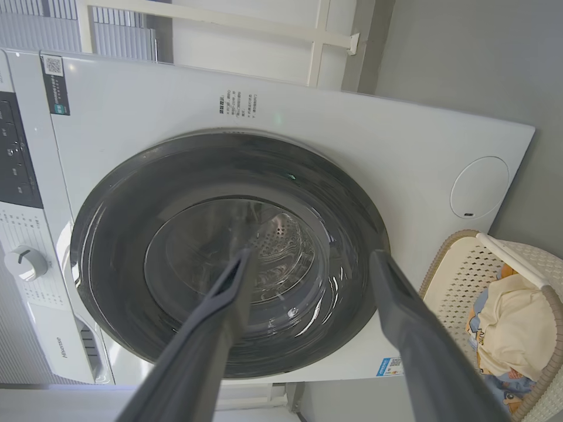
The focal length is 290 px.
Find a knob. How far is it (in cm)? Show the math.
Location: (23, 263)
Edges: (16, 247), (35, 278)
Size in pixels = √((35 - 16)² + (278 - 247)²) = 36 px
True size ≈ 5.2 cm
Distance = focal length · true size / size in pixels = 290 · 5.2 / 36 = 41.9 cm
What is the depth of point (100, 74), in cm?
32.0
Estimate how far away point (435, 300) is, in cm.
50.2
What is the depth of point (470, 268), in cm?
47.4
